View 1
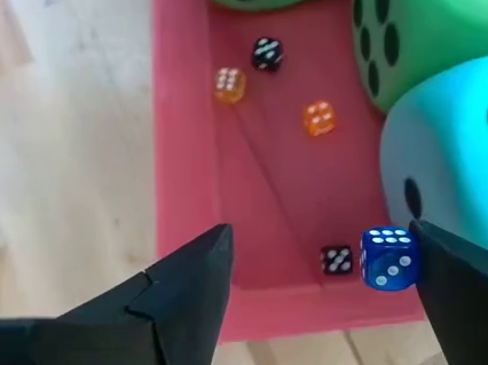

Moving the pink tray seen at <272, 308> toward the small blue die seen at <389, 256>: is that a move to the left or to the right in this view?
Right.
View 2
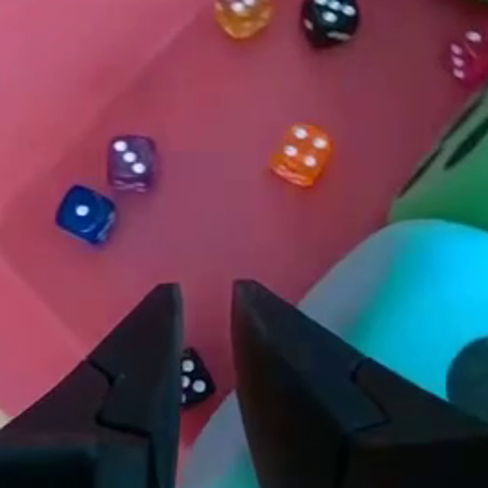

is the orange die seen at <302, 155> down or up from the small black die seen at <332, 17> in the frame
Down.
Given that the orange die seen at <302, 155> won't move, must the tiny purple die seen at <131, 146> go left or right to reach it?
Right.
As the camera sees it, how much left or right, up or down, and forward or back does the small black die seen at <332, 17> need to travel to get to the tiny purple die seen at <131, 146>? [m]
Left by 0.059 metres, down by 0.038 metres, back by 0.004 metres.
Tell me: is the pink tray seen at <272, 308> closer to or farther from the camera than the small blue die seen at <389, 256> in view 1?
Farther.
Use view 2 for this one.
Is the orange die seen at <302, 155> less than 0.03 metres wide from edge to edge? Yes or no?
Yes.
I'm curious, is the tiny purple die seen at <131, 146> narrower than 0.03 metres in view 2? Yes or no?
Yes.
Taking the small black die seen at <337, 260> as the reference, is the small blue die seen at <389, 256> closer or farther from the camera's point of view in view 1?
Closer.
